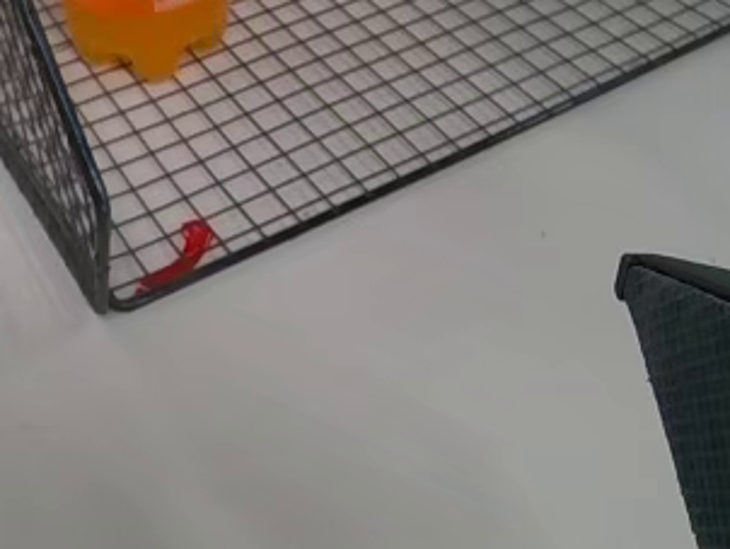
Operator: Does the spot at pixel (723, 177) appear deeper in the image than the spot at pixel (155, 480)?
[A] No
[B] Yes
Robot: [B] Yes
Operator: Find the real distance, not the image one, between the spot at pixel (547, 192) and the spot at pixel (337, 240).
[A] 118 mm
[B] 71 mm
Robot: [B] 71 mm
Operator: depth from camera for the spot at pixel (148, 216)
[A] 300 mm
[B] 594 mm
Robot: [A] 300 mm
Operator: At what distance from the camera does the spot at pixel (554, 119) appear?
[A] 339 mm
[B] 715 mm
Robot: [A] 339 mm
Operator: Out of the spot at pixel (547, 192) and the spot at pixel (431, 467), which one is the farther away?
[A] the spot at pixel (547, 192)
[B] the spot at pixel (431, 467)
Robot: [A] the spot at pixel (547, 192)
